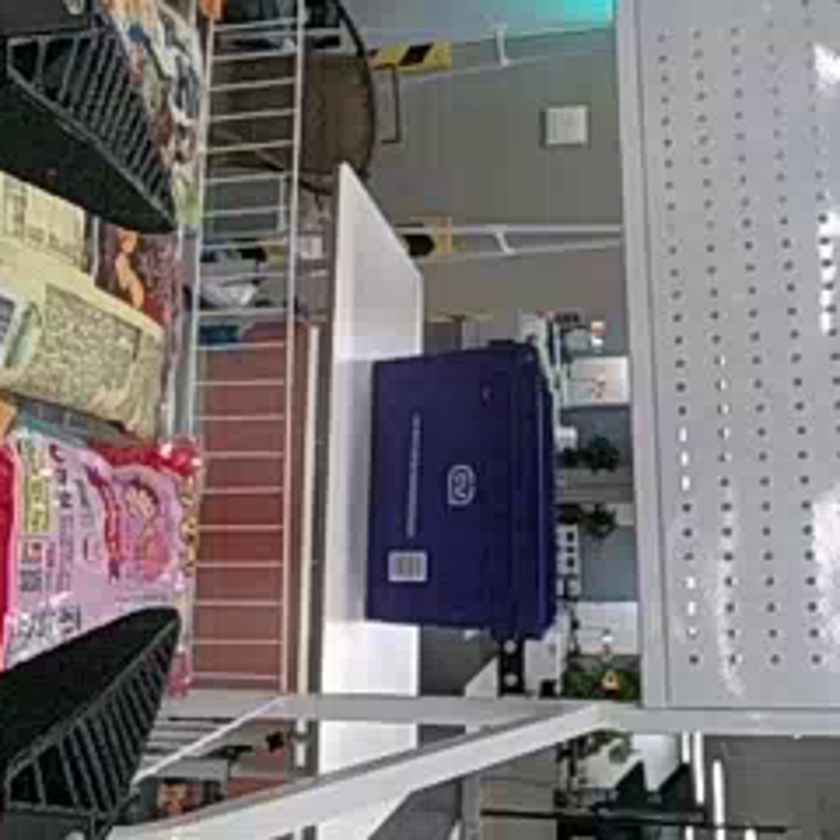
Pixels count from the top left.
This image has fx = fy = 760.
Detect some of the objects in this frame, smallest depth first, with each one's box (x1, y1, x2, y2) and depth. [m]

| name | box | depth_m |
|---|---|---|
| dark blue box | [368, 343, 556, 637] | 1.360 |
| green potted plant | [560, 434, 623, 472] | 8.721 |
| green potted plant | [560, 504, 620, 542] | 8.793 |

